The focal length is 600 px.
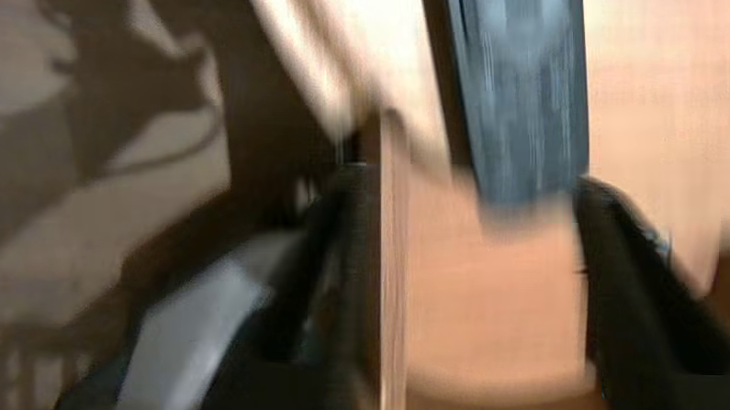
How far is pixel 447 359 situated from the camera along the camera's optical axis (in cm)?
37.4

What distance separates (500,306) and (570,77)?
204mm

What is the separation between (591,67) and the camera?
0.220 m

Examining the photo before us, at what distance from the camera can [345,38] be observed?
19.4cm

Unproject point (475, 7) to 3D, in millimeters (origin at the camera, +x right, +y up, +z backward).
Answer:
(34, 60, -183)

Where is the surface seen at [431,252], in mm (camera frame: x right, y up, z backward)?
(39, -28, -354)

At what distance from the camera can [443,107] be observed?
20.6 cm

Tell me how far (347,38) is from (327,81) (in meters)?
0.016

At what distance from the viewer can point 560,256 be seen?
0.369m

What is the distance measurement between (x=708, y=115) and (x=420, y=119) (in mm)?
129

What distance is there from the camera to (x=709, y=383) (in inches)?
2.98

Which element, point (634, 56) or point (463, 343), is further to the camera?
point (463, 343)

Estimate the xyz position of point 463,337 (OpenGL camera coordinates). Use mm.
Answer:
(62, -83, -371)

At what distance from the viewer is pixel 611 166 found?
0.793 ft

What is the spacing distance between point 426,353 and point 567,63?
0.743 feet

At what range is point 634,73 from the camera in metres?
0.225

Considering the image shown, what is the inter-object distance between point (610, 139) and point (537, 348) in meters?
0.191

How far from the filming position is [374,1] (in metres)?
0.190
